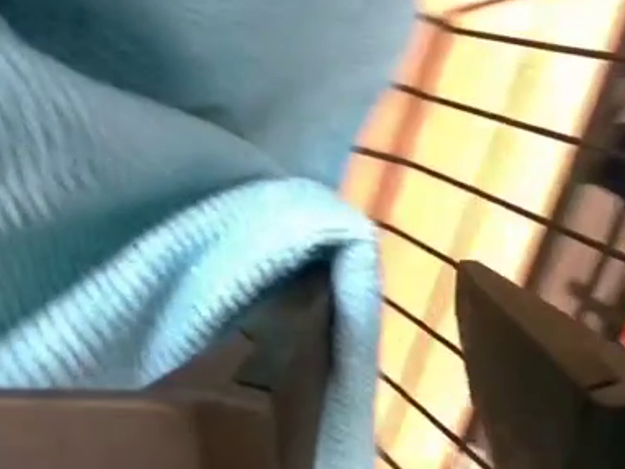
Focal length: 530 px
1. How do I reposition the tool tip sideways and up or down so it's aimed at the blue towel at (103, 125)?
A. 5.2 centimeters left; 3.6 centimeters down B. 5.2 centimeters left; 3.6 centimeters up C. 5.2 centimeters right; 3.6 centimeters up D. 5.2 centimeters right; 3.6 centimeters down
B
